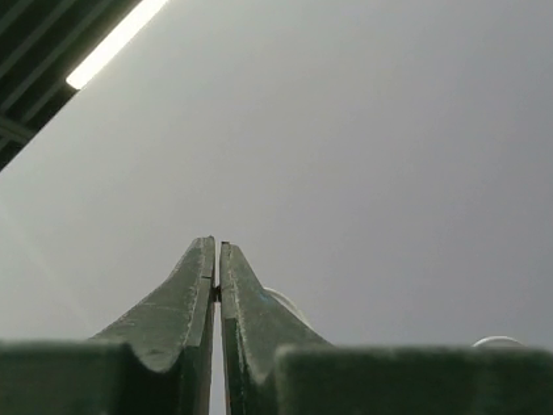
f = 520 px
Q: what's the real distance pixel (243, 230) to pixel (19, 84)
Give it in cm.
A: Approximately 179.1 cm.
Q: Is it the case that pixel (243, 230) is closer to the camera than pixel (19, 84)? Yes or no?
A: Yes.
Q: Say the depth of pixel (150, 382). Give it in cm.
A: Approximately 4.1 cm.
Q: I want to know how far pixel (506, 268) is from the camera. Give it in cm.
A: Approximately 53.9 cm.
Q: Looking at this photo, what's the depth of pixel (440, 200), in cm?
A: Approximately 55.7 cm.
